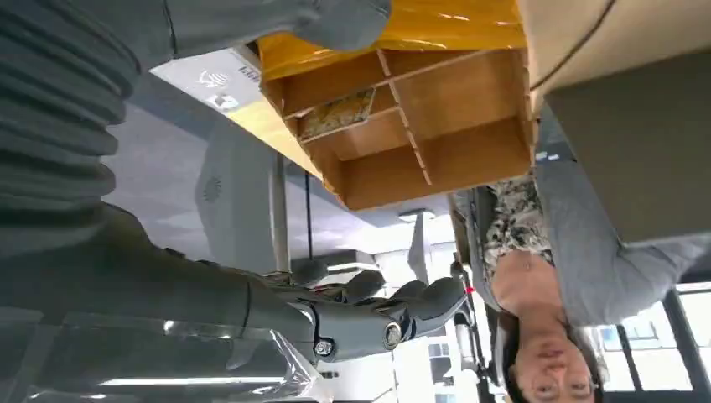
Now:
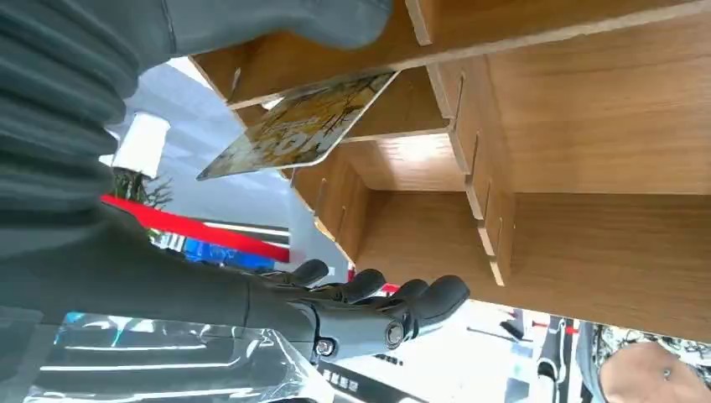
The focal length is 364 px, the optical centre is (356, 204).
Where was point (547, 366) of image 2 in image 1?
[461, 315]
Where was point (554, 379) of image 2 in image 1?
[468, 324]
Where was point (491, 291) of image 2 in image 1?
[425, 191]
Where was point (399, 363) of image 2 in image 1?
[334, 375]
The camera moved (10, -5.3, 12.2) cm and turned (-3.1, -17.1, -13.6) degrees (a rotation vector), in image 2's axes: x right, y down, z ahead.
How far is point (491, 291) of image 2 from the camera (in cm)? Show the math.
Match in image 1: (425, 191)
Lens distortion: small
With the camera's turn undone = (425, 191) rotated by (3.1, 17.1, 13.6) degrees = (551, 201)
Disparity in y = 201 - 291 = -90 px
Pixels from centre = 201 - 204 = -3 px
Depth = (focal length × move down - pixels from centre × move ahead) / disparity = (364 × (-5.3) - (-3) × 12.2) / (-90) = (-1929.2 - (-36.6)) / (-90) = -1892.6 / (-90) = 21.0 cm
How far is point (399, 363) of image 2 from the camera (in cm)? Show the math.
Match in image 1: (334, 375)
Lens distortion: small
With the camera's turn undone = (334, 375) rotated by (3.1, 17.1, 13.6) degrees = (405, 356)
Disparity in y = 356 - 363 = -7 px, too small to triangulate
Estimated depth ≈ 563.8 cm
